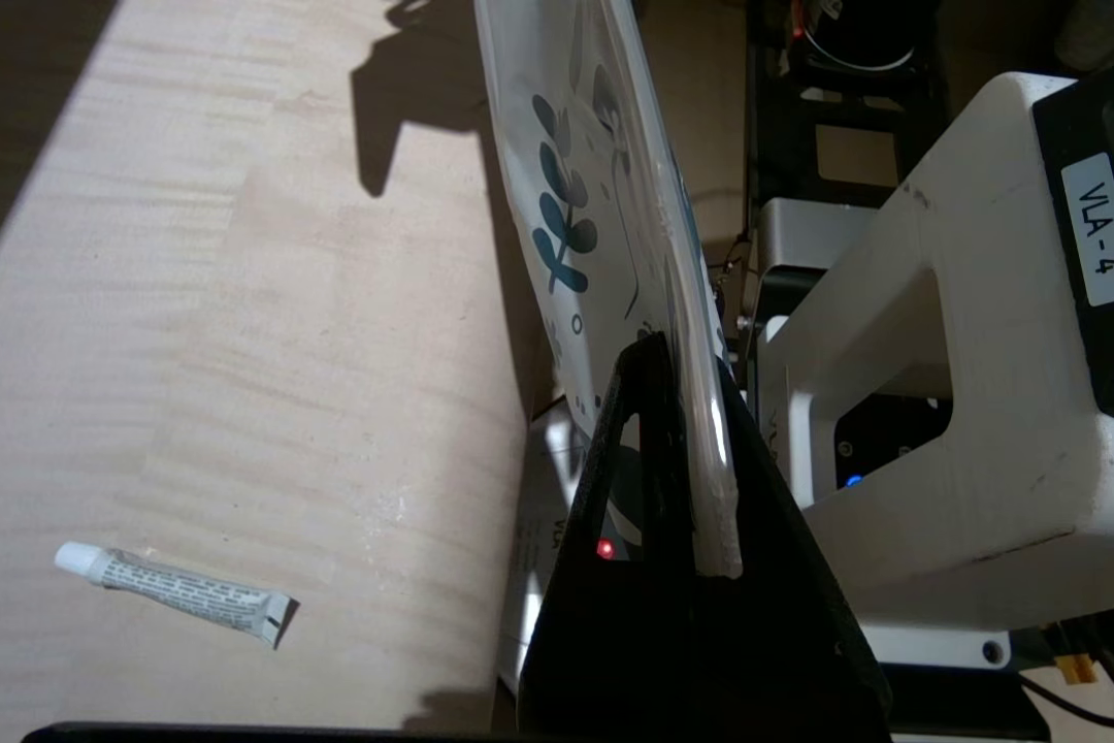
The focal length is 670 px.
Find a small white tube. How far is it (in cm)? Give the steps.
Location: (243, 607)
Edge pixels: (64, 545), (284, 623)
Apparent size = sqrt((284 - 64)^2 + (623 - 545)^2) = 233 px
Physical size: about 7.2 cm
Depth = focal length * physical size / apparent size = 670 * 7.2 / 233 = 20.7 cm
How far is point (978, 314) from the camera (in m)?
0.196
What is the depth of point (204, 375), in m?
0.248
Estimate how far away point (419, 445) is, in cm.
25.3
